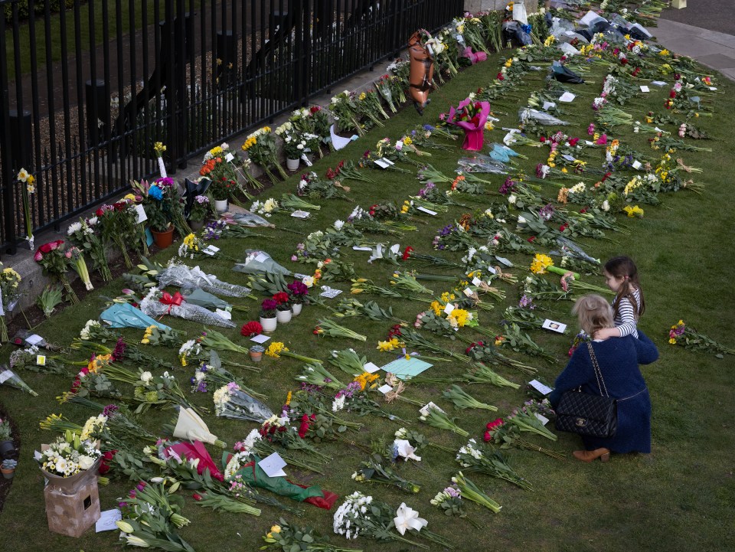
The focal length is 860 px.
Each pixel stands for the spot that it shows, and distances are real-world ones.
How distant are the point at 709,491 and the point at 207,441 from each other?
336cm

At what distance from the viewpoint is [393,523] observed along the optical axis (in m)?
5.20

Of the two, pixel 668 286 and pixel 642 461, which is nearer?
pixel 642 461

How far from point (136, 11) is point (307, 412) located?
547 inches

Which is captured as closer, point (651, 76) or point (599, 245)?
point (599, 245)

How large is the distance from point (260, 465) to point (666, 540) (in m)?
2.57

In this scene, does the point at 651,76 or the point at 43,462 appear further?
the point at 651,76

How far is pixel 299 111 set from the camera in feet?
36.1

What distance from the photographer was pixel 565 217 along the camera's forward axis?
30.9ft

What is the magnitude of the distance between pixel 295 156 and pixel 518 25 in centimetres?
692

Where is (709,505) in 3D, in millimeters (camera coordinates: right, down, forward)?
(2198, 1477, 5559)

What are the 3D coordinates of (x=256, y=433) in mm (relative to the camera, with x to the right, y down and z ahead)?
(-757, 1071, 5871)

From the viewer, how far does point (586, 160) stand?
11109 millimetres

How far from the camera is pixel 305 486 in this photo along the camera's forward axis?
555 centimetres

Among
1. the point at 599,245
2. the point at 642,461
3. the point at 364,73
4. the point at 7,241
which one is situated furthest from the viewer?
the point at 364,73

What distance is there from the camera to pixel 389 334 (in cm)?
734

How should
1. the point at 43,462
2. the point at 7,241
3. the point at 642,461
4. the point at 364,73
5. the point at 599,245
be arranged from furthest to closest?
the point at 364,73, the point at 599,245, the point at 7,241, the point at 642,461, the point at 43,462

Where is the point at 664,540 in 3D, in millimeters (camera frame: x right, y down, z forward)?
(1804, 1611, 5258)

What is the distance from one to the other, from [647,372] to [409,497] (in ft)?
8.29

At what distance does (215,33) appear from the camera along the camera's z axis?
381 inches

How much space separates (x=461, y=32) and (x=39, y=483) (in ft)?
37.1

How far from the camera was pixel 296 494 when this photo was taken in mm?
5457

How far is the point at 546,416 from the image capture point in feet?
20.8
